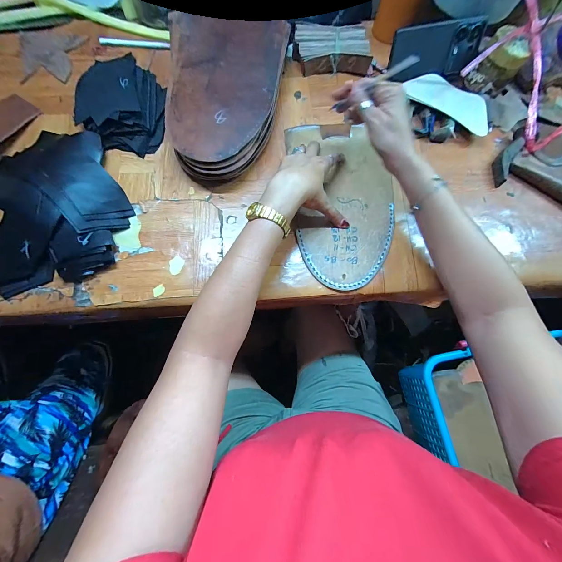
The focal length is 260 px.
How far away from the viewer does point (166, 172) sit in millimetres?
430

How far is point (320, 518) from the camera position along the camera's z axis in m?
0.198

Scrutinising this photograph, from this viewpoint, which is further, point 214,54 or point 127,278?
point 214,54

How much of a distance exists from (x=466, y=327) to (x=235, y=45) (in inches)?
21.89

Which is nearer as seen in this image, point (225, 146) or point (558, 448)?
point (558, 448)

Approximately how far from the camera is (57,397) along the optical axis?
0.566m

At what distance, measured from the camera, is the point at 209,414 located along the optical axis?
9.89 inches

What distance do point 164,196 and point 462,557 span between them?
496 mm

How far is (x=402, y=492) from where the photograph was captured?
205 millimetres

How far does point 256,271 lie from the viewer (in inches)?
11.98

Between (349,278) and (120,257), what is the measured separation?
337 mm

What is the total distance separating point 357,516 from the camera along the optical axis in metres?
0.196

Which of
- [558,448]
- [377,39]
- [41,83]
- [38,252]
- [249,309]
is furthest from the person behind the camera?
[377,39]

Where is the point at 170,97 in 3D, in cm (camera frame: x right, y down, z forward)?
(-17.5, -29.1, 41.5)

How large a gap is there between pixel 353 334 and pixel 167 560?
0.468m

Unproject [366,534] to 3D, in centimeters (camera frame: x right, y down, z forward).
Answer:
(6.0, 17.9, 18.4)

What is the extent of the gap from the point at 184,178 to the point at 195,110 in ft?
0.334

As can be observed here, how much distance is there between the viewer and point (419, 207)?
339 millimetres

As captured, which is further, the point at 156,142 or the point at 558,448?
the point at 156,142

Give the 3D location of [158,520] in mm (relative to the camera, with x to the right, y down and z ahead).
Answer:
(-84, 163, 178)

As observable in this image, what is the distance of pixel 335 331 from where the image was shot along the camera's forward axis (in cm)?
57.1

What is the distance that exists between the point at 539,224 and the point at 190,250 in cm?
54.3

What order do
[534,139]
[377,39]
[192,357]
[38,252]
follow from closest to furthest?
[192,357], [38,252], [534,139], [377,39]
